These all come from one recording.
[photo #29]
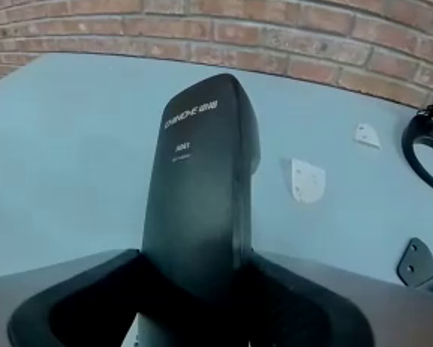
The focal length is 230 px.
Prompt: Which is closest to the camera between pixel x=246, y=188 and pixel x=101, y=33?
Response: pixel x=246, y=188

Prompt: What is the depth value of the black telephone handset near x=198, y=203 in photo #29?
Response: 98mm

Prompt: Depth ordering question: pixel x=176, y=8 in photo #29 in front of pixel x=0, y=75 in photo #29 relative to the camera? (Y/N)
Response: Y

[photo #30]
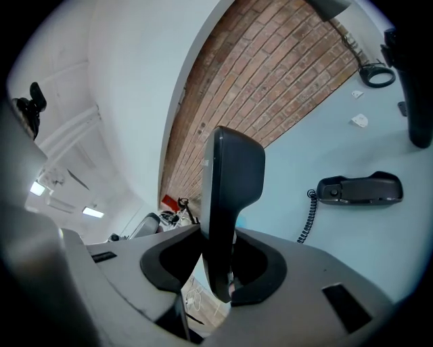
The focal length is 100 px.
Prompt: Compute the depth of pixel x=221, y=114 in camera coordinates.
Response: 623mm

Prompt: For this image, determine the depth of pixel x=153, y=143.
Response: 872mm

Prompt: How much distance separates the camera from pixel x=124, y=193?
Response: 3559mm

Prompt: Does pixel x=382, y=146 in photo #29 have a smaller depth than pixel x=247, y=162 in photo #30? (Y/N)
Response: N

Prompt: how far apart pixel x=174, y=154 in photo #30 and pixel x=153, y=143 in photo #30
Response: 273mm

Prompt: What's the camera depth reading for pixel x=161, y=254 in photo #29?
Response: 102mm

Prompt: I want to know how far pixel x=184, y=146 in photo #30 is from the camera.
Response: 955mm

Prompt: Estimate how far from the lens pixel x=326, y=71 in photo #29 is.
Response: 468mm

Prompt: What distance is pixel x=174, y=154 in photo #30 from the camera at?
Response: 1100mm

